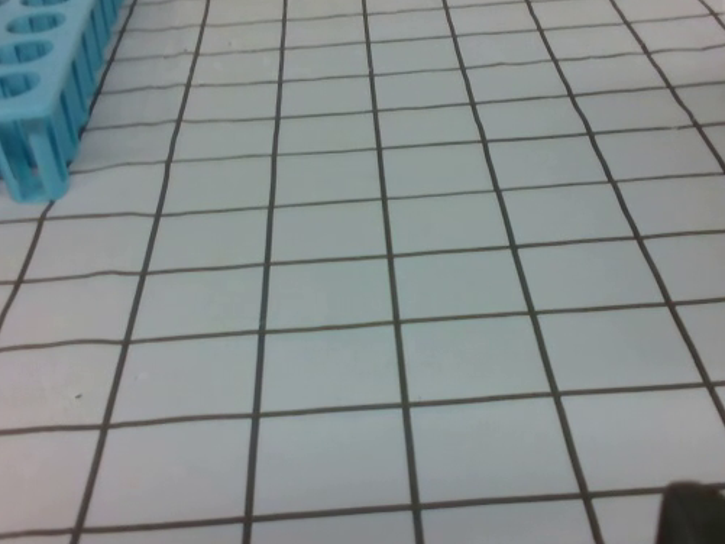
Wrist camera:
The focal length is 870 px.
<question>how about the point at (291,360), is it farther than 50 cm from the camera
True or false?</question>
<answer>false</answer>
<question>How far is the rack at (12,88) away from the point at (543,281), in centimeters?</question>
<answer>My estimate is 23 cm.</answer>
<question>Of the two, the point at (430,407) and the point at (683,233), which is closest to the camera?</question>
<answer>Pretty sure it's the point at (430,407).</answer>
<question>camera to the rack at (12,88) distance pls
In centimeters, please.</question>
<answer>37 cm from the camera.</answer>
<question>I'd like the distance from the camera to the point at (543,281). In centimeters, please.</question>
<answer>The point at (543,281) sits about 34 cm away.</answer>
<question>Give an estimate of the distance between the point at (430,407) and the point at (683,233). In centimeters, please.</question>
<answer>They're about 14 cm apart.</answer>
<question>Find the distance between the point at (594,272) and the camera. In centimeters, please.</question>
<answer>34 cm.</answer>
